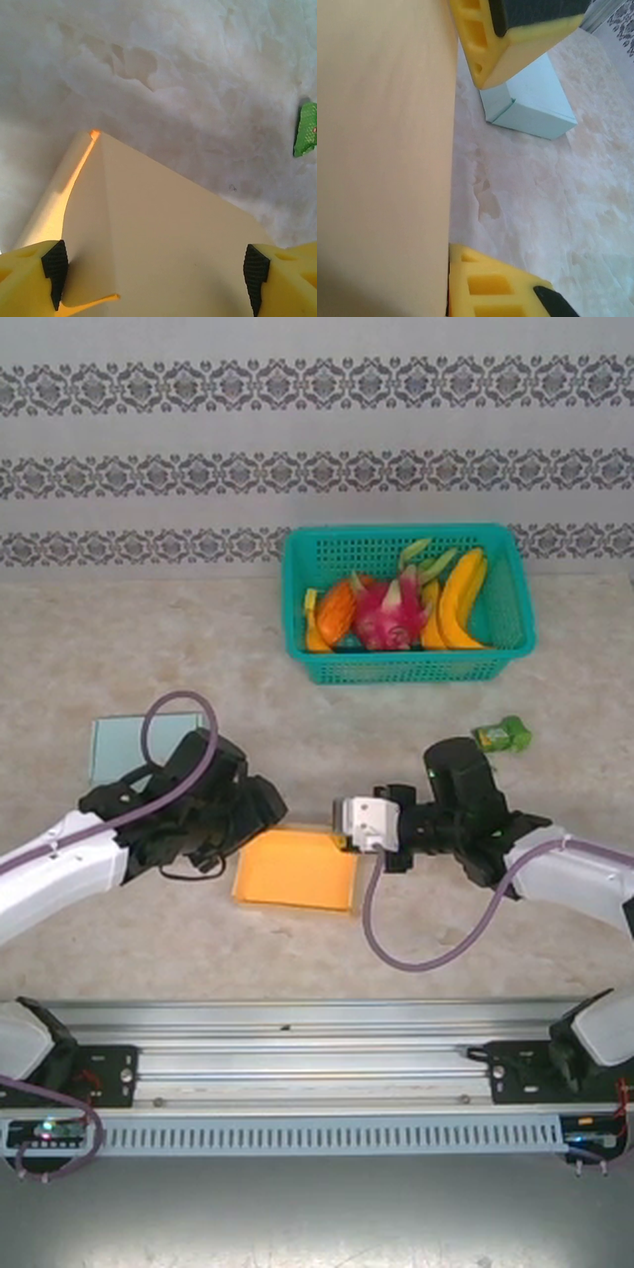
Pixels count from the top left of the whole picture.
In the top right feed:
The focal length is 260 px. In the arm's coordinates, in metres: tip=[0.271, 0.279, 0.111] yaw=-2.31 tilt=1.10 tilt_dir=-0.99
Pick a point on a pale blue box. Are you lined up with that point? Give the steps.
Pale blue box: at (528, 105)
Where the gripper would land if lowered straight down: (374, 294)
Offset right in the picture ≈ 0.132 m
Offset up in the picture ≈ 0.184 m
Picture right, in the arm's axes = (cos(yaw), sin(yaw)) = (cos(-2.31), sin(-2.31)) = (-0.674, -0.739)
Picture up, in the arm's axes = (-sin(yaw), cos(yaw)) = (0.739, -0.674)
Move = offset right × picture right + offset up × picture up = 0.132 × (-0.674, -0.739) + 0.184 × (0.739, -0.674) = (0.047, -0.222) m
Goal = tip + move = (0.271, 0.279) + (0.047, -0.222) = (0.318, 0.057) m
Length of the move = √(0.047² + (-0.222)²) = 0.227 m
Lined up (within 0.02 m)? 0.227 ≥ 0.02, so no
